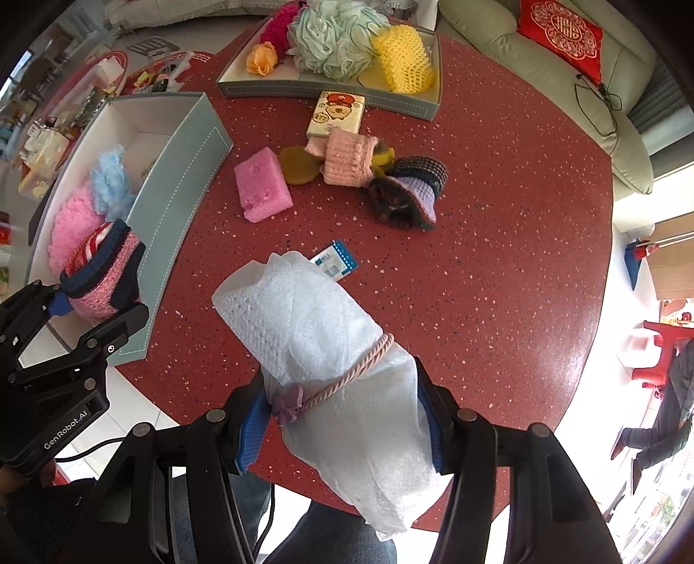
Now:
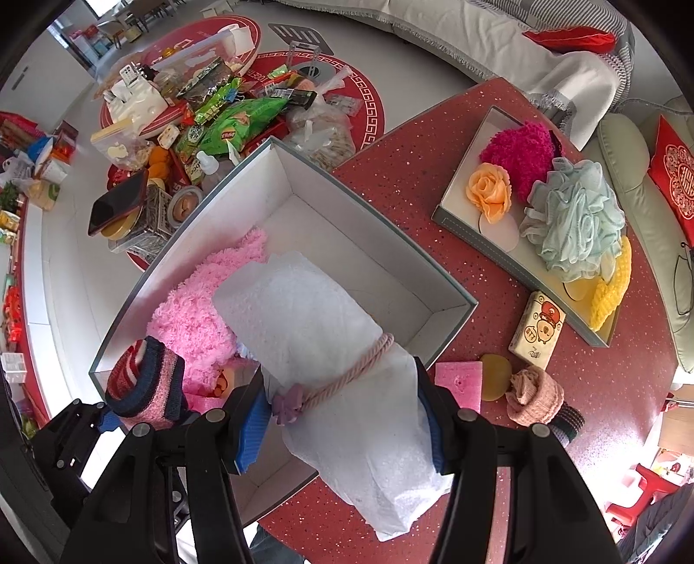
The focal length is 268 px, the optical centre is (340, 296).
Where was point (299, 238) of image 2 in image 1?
[142, 151]
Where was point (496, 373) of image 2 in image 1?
[300, 158]
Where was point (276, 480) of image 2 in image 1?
hidden
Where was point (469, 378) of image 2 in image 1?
[261, 163]
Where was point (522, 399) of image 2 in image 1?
[311, 150]
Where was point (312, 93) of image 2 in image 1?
[165, 80]
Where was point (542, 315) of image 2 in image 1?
[330, 102]
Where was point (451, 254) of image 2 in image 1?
[241, 108]
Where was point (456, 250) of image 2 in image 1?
[245, 104]
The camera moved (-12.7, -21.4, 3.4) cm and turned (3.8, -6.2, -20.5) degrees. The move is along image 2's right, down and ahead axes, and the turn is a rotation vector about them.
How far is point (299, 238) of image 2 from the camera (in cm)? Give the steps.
Same point in image 1: (142, 151)
Lens distortion: too large to triangulate
Estimated depth ≈ 27.6 cm
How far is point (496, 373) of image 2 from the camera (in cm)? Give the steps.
Same point in image 1: (300, 158)
Lens distortion: too large to triangulate
Estimated depth ≈ 23.8 cm
